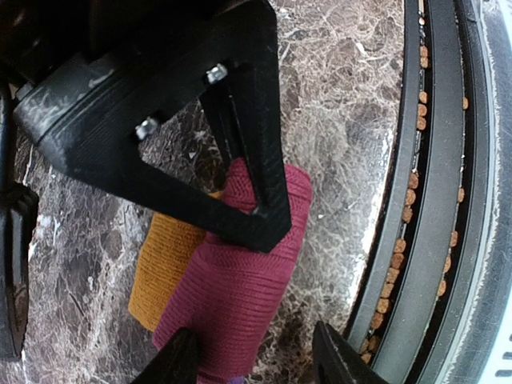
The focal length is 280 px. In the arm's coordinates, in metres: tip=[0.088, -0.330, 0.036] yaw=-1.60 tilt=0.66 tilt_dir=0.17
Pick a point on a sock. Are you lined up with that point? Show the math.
Sock: at (226, 298)
Spot straight below the gripper: (255, 335)
Gap right in the picture ≈ -0.009 m
Gap up in the picture ≈ 0.015 m
Picture right, in the arm's axes = (cos(yaw), sin(yaw)) = (cos(-1.60), sin(-1.60)) = (-0.029, -1.000)
Picture up, in the arm's axes = (-sin(yaw), cos(yaw)) = (1.000, -0.029)
Move = gap right × picture right + gap up × picture up = -0.009 × (-0.029, -1.000) + 0.015 × (1.000, -0.029) = (0.015, 0.009) m
Goal = tip + move = (0.088, -0.330) + (0.015, 0.009) = (0.103, -0.321) m
Distance to move = √(0.015² + 0.009²) = 0.017 m
Lined up (within 0.02 m)? 0.017 < 0.02, so yes
